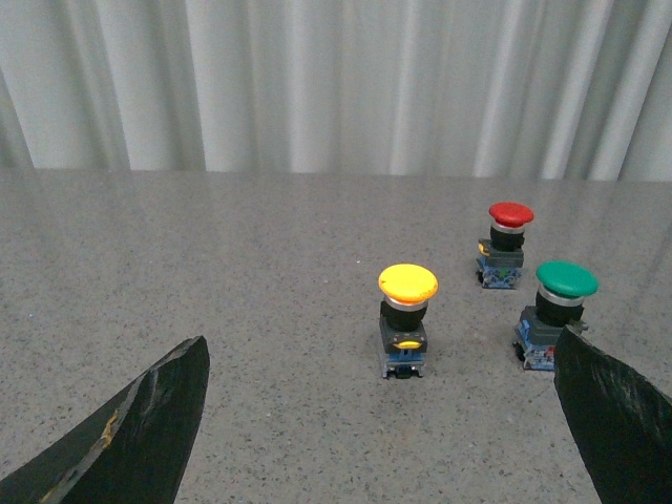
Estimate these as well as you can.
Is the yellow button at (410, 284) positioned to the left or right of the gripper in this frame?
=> For the yellow button at (410, 284), it's right.
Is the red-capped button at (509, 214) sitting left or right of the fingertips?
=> The answer is right.
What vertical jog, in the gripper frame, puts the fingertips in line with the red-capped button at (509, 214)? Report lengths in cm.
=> You'd move 8.2 cm down.
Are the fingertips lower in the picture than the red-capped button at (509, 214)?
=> Yes.
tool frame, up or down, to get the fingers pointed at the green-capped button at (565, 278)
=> It's down.
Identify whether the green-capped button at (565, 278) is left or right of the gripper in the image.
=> Pretty sure it's right.
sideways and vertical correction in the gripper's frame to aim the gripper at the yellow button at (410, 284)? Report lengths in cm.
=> Move the gripper 3.8 cm right and 8.3 cm down.
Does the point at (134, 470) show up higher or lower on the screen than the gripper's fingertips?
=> In the camera image, the point at (134, 470) appears lower than the gripper's fingertips.
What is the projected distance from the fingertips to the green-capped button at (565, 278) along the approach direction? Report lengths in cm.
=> About 15.9 cm along the axis.
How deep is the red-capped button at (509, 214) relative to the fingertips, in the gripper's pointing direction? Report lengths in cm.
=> About 25.4 cm.
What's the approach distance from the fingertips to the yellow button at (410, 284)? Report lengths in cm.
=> Looks like 14.7 cm.
